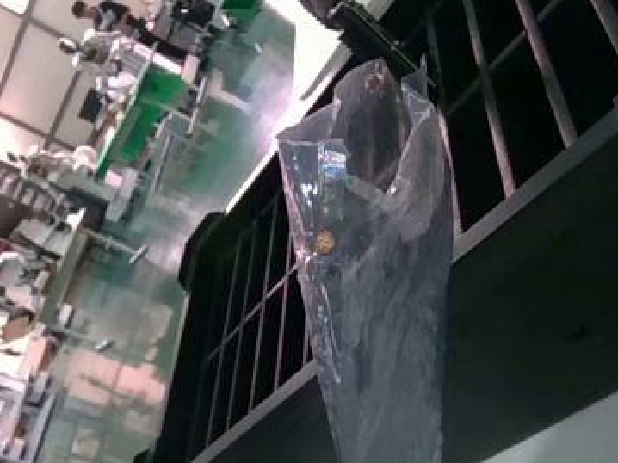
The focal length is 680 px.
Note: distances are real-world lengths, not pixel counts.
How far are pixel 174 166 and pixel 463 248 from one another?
640.2 centimetres

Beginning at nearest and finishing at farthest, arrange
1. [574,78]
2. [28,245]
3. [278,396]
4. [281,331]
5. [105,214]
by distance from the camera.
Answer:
[574,78]
[278,396]
[281,331]
[28,245]
[105,214]

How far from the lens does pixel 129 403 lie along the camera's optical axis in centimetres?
447.6

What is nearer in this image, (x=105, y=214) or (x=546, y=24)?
(x=546, y=24)

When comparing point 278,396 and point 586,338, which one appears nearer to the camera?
point 586,338

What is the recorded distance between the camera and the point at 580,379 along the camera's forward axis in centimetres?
41.0

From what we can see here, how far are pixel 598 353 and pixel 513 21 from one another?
24.2 cm

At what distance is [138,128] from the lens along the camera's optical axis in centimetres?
674.4

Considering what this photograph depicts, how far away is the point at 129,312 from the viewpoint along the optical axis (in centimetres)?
564.1

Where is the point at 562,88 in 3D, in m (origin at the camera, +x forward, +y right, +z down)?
(0.339, 0.125, -0.070)

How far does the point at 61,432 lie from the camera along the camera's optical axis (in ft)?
20.103

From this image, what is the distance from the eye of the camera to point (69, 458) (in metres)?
5.399

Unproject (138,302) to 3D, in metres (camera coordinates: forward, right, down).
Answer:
(5.536, -1.404, 0.584)

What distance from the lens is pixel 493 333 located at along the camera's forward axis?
380 mm

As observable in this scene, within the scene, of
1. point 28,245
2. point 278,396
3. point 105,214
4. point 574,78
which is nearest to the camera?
point 574,78

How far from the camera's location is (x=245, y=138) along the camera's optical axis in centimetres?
460.3

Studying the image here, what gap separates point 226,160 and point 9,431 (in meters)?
4.222

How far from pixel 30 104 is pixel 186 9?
2340 millimetres

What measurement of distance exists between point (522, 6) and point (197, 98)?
6576 millimetres

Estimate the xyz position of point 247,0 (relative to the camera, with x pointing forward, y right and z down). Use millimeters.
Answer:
(2949, -266, -983)

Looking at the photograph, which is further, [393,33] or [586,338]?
[393,33]

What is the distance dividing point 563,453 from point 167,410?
1.143 ft

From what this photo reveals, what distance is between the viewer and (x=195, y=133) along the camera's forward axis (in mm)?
6331
